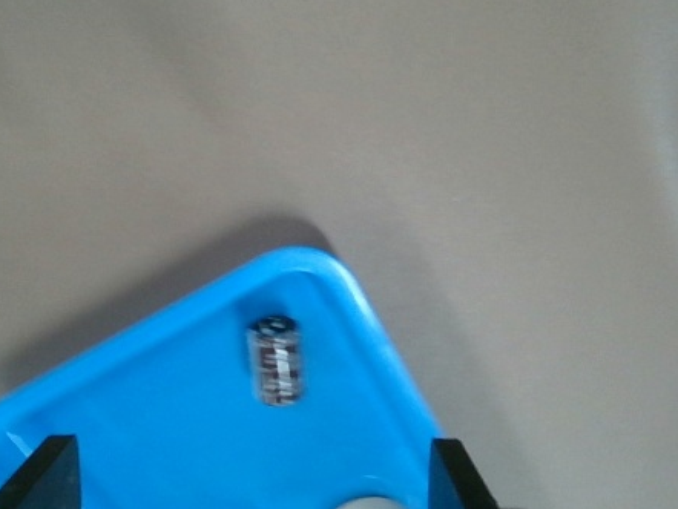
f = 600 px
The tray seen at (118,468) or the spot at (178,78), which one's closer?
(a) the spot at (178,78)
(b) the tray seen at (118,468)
a

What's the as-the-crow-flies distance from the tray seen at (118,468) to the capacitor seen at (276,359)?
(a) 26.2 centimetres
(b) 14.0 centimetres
b

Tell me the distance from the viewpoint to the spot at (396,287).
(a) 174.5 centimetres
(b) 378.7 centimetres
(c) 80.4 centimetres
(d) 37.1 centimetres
d

